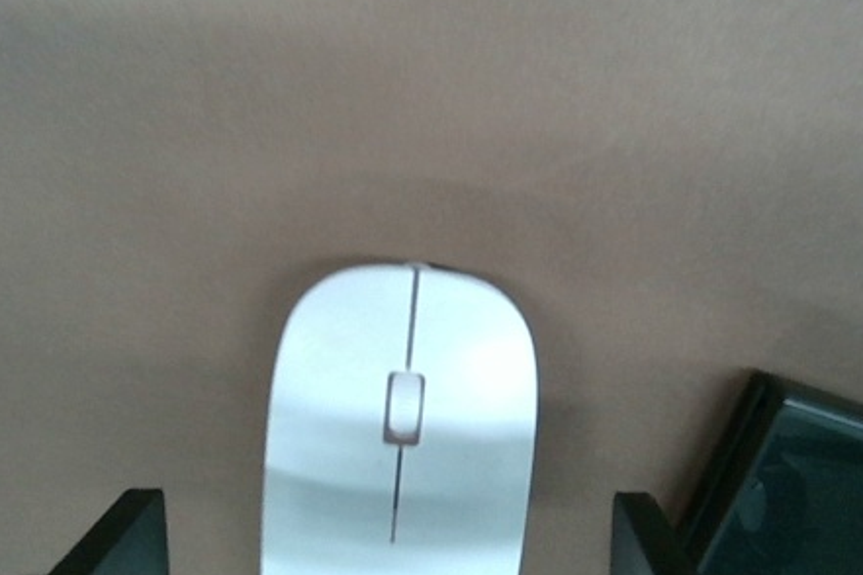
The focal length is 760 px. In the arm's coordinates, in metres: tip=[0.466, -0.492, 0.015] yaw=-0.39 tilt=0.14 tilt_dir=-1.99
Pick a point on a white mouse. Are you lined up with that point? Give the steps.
White mouse: pixel (398, 486)
Where the gripper would land: (389, 535)
Gap right in the image ≈ 0.003 m
Gap up in the image ≈ 0.014 m
Image right, in the arm's axes = (cos(yaw), sin(yaw)) = (cos(-0.39), sin(-0.39)) = (0.925, -0.380)
Image up, in the arm's axes = (-sin(yaw), cos(yaw)) = (0.380, 0.925)
Move = gap right · image right + gap up · image up = 0.003 · (0.925, -0.380) + 0.014 · (0.380, 0.925) = (0.008, 0.012) m
New position = tip + move = (0.466, -0.492) + (0.008, 0.012) = (0.474, -0.480) m
Length of the move = √(0.008² + 0.012²) = 0.014 m
Lined up (within 0.02 m)? 0.014 < 0.02, so yes
